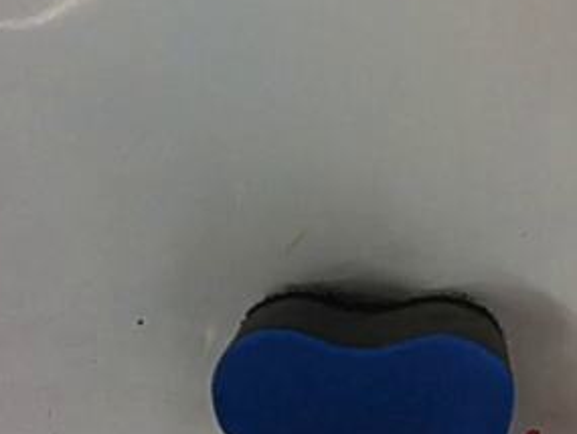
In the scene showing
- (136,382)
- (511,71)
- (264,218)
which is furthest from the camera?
(136,382)

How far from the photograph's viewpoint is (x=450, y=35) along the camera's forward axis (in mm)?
73

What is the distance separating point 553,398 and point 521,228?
40mm

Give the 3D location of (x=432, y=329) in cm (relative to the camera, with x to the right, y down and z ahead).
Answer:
(1.7, 1.4, 8.1)

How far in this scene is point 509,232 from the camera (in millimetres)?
89

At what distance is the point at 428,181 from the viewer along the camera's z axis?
8.5 cm

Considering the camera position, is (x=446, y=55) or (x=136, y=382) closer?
(x=446, y=55)

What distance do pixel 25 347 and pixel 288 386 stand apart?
0.07 metres

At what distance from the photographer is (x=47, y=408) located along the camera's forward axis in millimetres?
144

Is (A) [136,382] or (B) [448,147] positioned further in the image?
(A) [136,382]

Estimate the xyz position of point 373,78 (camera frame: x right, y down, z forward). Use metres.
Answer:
(0.010, -0.016, 0.078)

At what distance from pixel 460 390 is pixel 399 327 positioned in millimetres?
11

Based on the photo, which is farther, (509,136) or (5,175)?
(5,175)

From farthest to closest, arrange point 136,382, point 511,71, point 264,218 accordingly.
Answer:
point 136,382, point 264,218, point 511,71

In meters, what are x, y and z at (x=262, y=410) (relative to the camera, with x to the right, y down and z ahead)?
(-0.004, 0.024, 0.085)

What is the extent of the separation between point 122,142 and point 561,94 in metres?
0.06

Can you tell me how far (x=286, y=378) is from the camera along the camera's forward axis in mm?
83

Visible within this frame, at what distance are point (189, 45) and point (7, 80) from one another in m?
0.03

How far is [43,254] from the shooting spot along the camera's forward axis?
0.360 feet

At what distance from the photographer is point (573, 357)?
0.338 ft

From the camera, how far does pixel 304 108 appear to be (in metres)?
0.08

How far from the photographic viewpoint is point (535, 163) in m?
0.08
